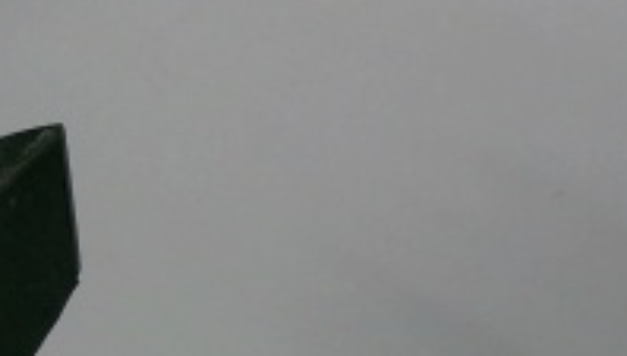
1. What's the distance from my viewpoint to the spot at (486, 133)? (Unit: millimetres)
285 mm.
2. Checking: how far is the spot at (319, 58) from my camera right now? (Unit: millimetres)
329 mm.
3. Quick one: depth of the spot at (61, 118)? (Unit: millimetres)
324 mm.
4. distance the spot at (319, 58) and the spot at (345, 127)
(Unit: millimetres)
49 mm.
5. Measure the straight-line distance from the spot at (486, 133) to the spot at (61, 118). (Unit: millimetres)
195 mm.
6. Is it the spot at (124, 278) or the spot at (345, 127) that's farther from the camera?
The spot at (345, 127).
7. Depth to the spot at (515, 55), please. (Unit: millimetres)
315 mm.
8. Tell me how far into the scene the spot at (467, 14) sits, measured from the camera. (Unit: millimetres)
339 mm.
